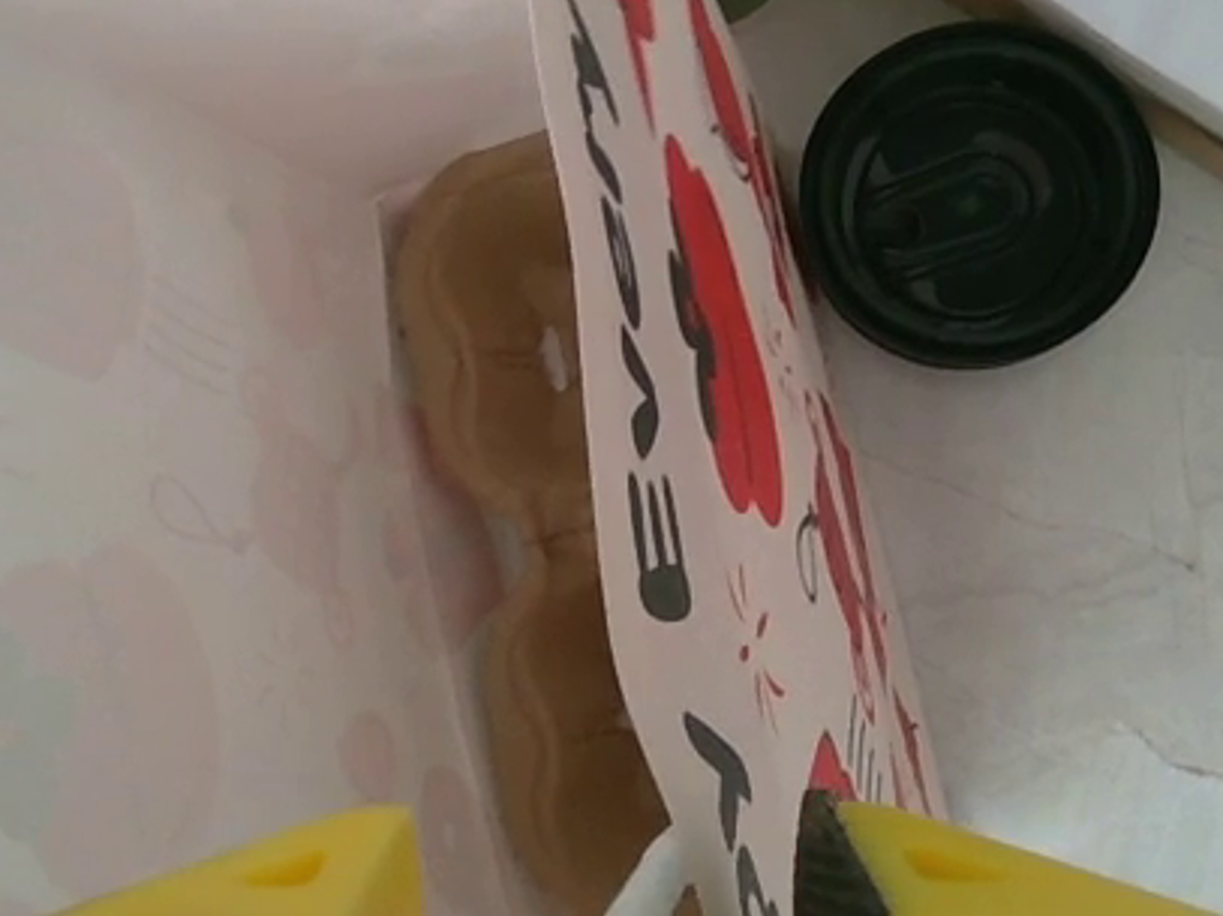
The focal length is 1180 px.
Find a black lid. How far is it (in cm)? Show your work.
Position in the image: (978, 193)
Endpoints: (800, 195), (1158, 195)
Apparent span = 1158 − 800 = 358 px
True span ≈ 9.2 cm
Distance = focal length × true span / apparent span = 1180 × 9.2 / 358 = 30.3 cm
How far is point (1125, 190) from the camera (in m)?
0.304
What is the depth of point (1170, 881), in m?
0.312
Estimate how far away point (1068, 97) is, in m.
0.303
